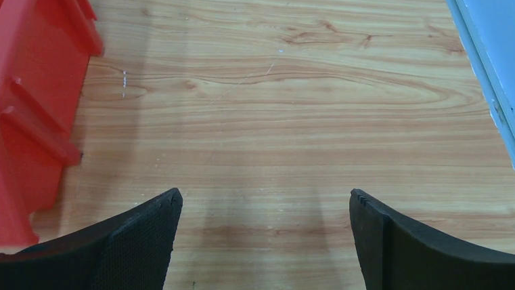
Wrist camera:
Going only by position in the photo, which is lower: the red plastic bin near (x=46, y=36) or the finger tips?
the finger tips

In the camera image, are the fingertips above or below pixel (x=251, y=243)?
above

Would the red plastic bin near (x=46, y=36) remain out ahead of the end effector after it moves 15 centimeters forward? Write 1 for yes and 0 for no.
0

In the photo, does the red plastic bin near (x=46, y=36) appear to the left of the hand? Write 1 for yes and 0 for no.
1

